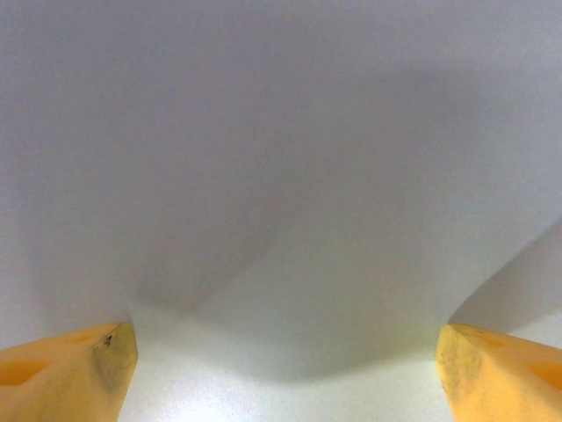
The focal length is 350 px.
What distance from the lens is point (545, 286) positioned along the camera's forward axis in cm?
8.6

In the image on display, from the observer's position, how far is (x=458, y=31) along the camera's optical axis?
0.223ft

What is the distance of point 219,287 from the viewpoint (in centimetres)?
8.8

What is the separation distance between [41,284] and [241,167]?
0.06 metres

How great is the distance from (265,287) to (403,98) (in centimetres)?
5.4

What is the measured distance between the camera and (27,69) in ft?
0.23

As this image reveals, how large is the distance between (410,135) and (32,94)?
8.2 cm

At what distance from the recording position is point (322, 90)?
0.236ft

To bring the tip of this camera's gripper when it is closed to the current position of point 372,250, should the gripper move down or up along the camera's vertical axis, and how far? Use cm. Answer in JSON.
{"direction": "up", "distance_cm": 2.0}

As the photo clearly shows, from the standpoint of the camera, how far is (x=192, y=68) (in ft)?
0.23

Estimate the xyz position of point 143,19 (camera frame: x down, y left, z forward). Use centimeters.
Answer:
(-3.8, 2.7, 6.8)

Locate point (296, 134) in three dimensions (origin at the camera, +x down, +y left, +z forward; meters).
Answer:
(-0.017, -0.003, 0.075)

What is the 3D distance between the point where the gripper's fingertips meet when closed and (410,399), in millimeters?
44

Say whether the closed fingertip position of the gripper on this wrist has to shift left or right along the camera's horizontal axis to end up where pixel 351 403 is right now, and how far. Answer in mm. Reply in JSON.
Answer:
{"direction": "right", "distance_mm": 19}

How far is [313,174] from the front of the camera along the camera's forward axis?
0.255 feet

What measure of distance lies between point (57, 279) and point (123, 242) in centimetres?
2.2

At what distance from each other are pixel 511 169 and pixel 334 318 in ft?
0.18

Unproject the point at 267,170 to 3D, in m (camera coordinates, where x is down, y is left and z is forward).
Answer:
(-0.009, 0.003, 0.078)

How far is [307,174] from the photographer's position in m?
0.08

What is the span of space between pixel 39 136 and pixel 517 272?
0.12 meters

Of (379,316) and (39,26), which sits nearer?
(39,26)

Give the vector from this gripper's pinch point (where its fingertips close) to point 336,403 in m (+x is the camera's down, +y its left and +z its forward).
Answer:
(0.026, -0.015, 0.004)

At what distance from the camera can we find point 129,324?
0.300 feet
